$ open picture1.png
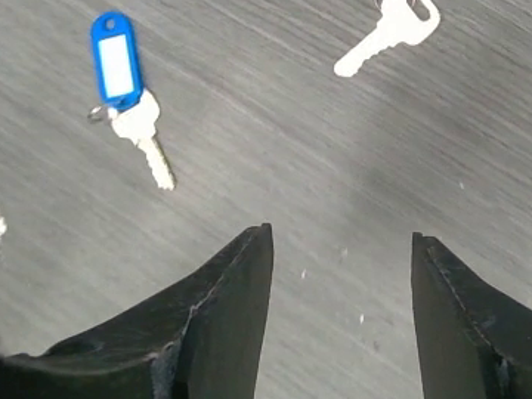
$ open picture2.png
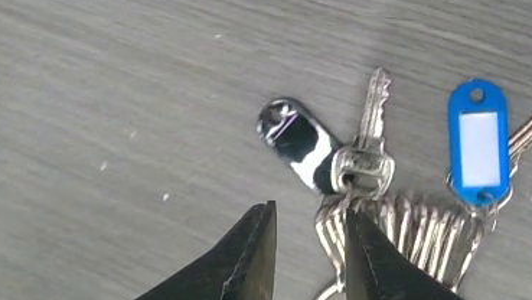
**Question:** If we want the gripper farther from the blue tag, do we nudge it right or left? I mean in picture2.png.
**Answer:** Left.

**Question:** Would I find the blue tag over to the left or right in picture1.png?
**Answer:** Left.

